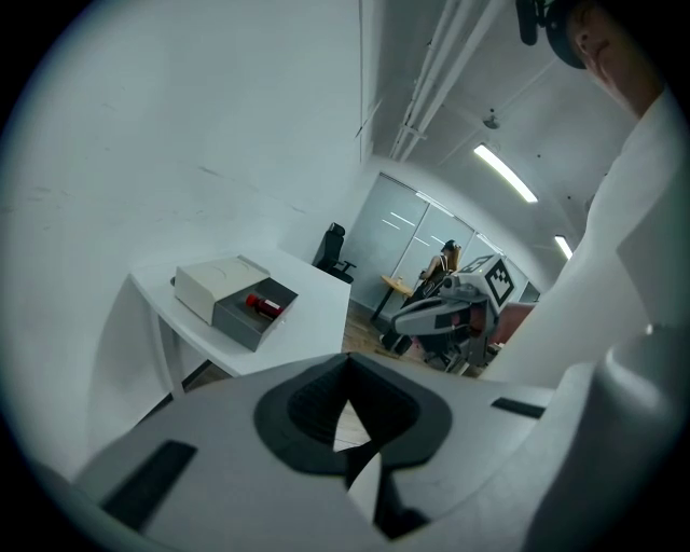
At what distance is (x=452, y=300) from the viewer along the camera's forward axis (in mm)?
208

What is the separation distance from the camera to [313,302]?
621 mm

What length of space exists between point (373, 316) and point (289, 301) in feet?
7.528

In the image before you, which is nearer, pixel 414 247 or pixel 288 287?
pixel 288 287

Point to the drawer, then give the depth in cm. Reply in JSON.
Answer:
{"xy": [253, 316], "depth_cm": 38.0}

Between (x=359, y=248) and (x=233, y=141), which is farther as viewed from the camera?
(x=359, y=248)

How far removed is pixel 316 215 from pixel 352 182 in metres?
1.160

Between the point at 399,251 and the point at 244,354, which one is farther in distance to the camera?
the point at 399,251

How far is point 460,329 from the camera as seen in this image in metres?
0.190

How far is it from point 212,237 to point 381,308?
2471 mm

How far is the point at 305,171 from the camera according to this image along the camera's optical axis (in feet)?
2.975

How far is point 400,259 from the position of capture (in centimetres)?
286.8

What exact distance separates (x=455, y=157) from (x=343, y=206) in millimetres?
2370

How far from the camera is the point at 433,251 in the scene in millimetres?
2803

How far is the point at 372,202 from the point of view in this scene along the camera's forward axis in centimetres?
272.7

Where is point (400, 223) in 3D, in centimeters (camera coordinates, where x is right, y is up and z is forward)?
(96.8, 92.9, 276.4)

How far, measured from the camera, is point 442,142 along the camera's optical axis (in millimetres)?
2179

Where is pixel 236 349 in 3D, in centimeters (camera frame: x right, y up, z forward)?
(-22.0, -15.0, 27.3)
